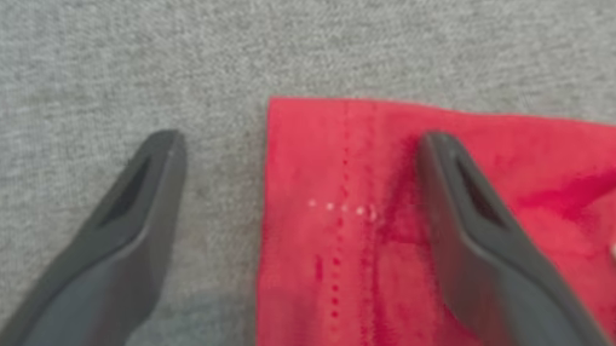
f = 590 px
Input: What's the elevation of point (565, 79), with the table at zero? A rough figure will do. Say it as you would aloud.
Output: zero centimetres
